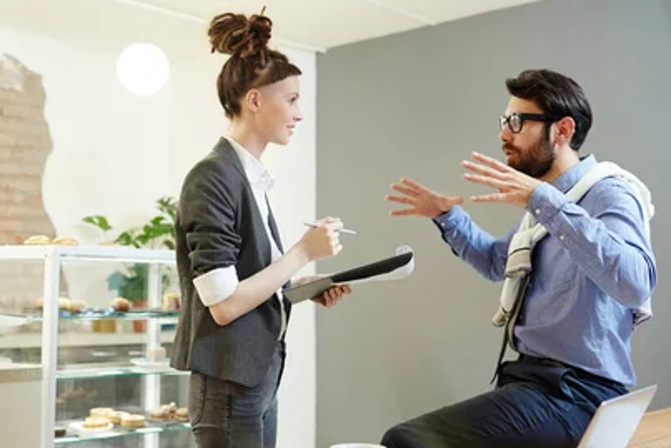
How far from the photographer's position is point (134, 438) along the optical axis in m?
3.49

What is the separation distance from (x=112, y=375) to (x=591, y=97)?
2570mm

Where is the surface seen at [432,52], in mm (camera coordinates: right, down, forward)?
(550, -979, 4929)

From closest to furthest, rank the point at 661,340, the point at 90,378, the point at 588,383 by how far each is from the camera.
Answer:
1. the point at 588,383
2. the point at 90,378
3. the point at 661,340

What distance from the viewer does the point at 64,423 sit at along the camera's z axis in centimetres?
305

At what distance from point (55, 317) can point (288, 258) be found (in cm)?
141

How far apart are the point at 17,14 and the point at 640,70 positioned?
333cm

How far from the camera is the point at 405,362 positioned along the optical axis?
481 centimetres

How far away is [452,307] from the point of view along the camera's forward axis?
185 inches

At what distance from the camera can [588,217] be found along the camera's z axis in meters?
1.66

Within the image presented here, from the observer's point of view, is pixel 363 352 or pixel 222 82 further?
pixel 363 352

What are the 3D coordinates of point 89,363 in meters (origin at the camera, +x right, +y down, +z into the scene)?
(-0.91, 0.52, 3.17)

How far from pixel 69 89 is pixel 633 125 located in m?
3.32

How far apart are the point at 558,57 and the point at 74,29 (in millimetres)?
2782

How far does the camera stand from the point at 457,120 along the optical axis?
15.5 feet

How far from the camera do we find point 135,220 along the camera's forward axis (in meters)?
5.60

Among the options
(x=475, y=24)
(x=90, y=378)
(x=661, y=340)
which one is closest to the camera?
(x=90, y=378)

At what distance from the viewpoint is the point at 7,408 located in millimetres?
2789

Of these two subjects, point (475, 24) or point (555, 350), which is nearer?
point (555, 350)

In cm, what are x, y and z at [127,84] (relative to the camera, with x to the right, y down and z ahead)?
(-85, -57, 351)

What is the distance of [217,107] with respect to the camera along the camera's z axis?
218 inches

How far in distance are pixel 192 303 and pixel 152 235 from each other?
11.3 feet
